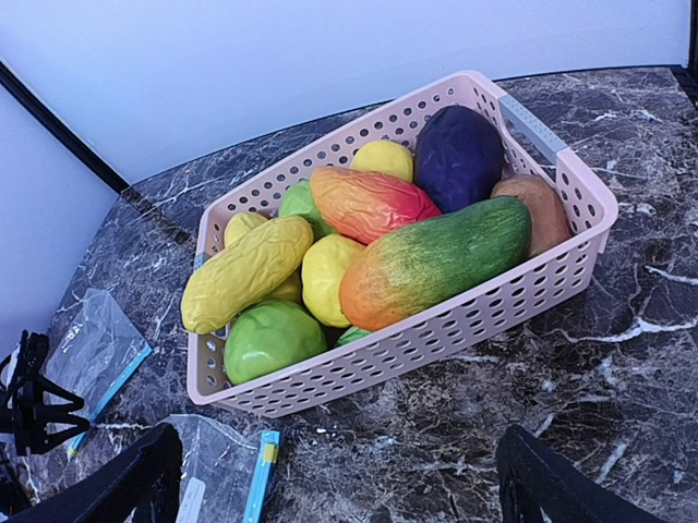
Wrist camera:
Q1. lateral offset of the white label from the end effector's fingertips. [meters]
A1. It comes to 0.119 meters to the left.

Q2. I need to line up with the pink basket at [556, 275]. How far sideways, in meters?
A2. 0.127 meters to the right, roughly.

Q3. What's the approach distance from the fingertips to the white label, in meters?
A3. Approximately 0.068 meters.

Q4. In image space from the wrist cam, does the gripper go up or down toward the white label?
A4. Go down.

Q5. how far should the hand go to the side and up or down to be in front of the food at [428, 262]
[meters]
A5. Slide 0.045 meters to the right and 0.007 meters up.

Q6. Is the gripper going to be short of the food at [428, 262] even after moving 0.2 meters in the direction it points? (yes/no)
A6. No.

Q7. Question for the scene: gripper goes 0.16 meters ahead in its facing direction — is the pink basket still beyond it? (yes/no)
A7. No.

